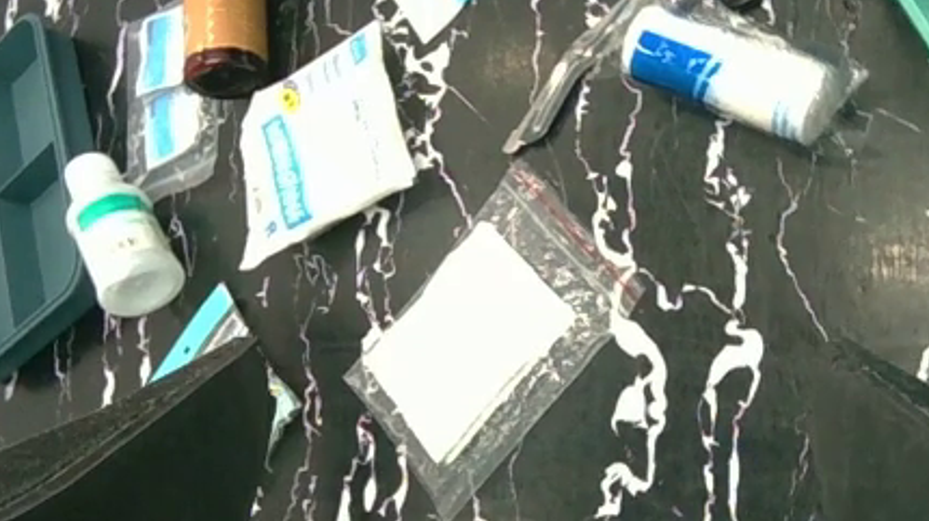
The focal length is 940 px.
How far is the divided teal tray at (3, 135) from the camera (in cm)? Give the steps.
Physical size: about 23.3 cm
Edge pixels: (3, 38), (8, 377)
Size in the image = sqrt((8 - 3)^2 + (377 - 38)^2) = 339 px
Distance from the camera = focal length * physical size / size in the image = 940 * 23.3 / 339 = 64.6 cm
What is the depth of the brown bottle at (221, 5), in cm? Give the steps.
Physical size: about 4.2 cm
Edge pixels: (185, 6), (267, 4)
Size in the image = sqrt((267 - 185)^2 + (6 - 4)^2) = 82 px
Distance from the camera = focal length * physical size / size in the image = 940 * 4.2 / 82 = 48.1 cm
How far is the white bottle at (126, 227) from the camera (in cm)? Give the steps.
Physical size: about 4.2 cm
Edge pixels: (81, 249), (155, 214)
Size in the image = sqrt((155 - 81)^2 + (249 - 214)^2) = 82 px
Distance from the camera = focal length * physical size / size in the image = 940 * 4.2 / 82 = 48.1 cm
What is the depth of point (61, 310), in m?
0.548
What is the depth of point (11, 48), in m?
0.638
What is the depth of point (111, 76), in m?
0.604
